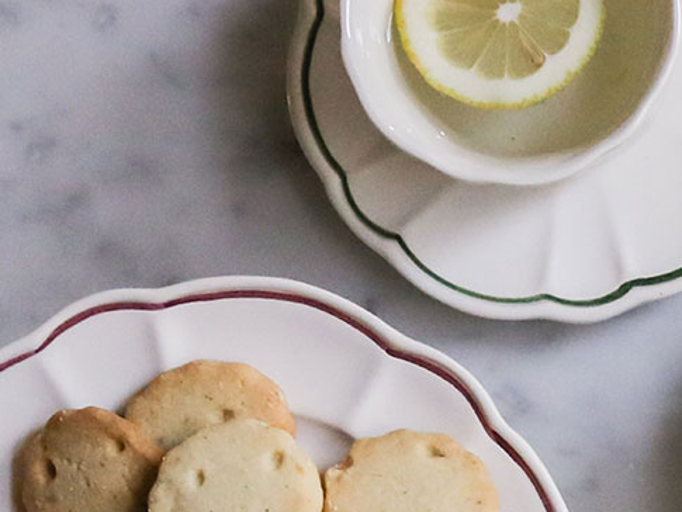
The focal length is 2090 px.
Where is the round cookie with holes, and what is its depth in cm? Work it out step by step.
Position in the image: (409, 508)
Edges: (325, 511), (497, 505)
Span in pixels = sqrt((497 - 325)**2 + (511 - 505)**2) = 172 px
True span ~ 4.7 cm
Distance from the camera = focal length * true span / span in pixels = 2090 * 4.7 / 172 = 57.1 cm
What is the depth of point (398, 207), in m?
0.60
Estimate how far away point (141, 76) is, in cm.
61.4
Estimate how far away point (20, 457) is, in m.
0.57
